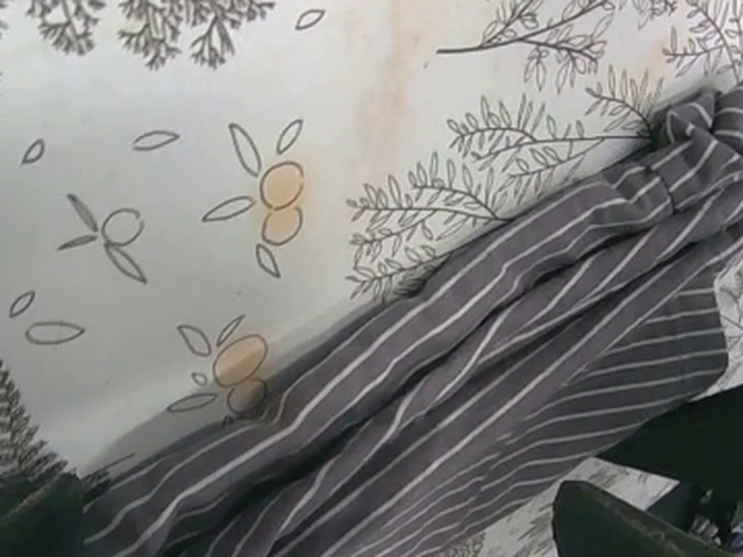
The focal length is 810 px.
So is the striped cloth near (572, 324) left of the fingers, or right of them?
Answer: right
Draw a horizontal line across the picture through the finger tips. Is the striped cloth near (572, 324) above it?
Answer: yes
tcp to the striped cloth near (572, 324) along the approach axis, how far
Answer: 6.6cm
